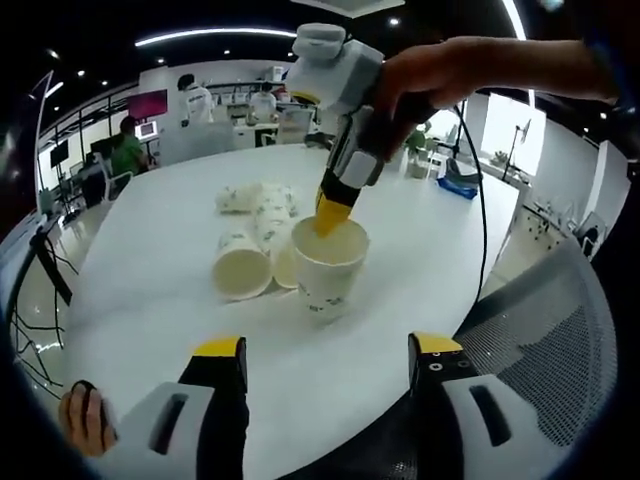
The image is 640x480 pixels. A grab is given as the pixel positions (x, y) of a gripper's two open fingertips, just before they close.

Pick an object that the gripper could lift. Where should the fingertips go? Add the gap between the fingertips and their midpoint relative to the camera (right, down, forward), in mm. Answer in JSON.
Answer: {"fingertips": [[286, 239], [374, 258]], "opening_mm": 89, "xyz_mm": [3, 9, 204]}

